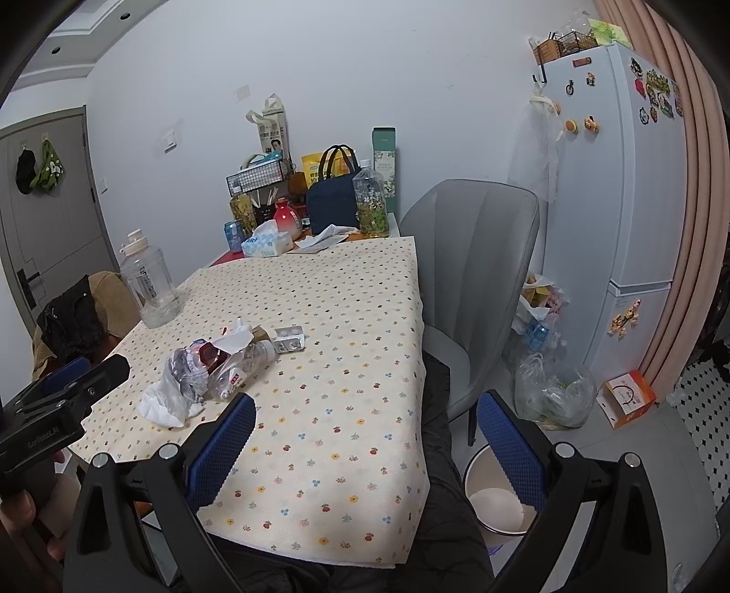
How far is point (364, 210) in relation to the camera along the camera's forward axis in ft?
2.498

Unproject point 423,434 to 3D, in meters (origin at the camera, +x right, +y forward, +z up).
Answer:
(0.095, 0.423, -0.200)

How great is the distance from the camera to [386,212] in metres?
0.779

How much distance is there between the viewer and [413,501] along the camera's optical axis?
21.1 centimetres

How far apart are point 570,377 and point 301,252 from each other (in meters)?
1.037

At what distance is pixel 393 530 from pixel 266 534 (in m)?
0.110

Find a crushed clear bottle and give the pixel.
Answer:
[247,365]

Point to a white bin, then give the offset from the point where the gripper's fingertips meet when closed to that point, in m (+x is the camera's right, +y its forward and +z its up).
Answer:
[497,501], offset (0.360, 0.442, -0.477)

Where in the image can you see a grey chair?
(474, 273)

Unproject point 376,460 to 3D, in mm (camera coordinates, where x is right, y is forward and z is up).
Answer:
(11, 236, -138)

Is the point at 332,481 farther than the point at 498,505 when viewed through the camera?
No

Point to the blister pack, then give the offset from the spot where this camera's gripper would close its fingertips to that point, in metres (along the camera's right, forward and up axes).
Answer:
[288, 340], offset (-0.109, 0.256, -0.002)

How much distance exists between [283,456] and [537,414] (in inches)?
41.17

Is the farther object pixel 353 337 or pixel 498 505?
pixel 498 505

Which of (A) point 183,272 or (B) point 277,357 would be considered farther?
(A) point 183,272

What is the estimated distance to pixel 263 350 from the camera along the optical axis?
366 mm

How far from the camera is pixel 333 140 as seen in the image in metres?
1.009

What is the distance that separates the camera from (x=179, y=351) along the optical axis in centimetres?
29.4

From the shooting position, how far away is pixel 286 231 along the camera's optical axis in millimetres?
824

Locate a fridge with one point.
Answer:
[616, 205]

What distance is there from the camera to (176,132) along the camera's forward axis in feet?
3.168

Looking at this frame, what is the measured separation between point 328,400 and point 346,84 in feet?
3.875
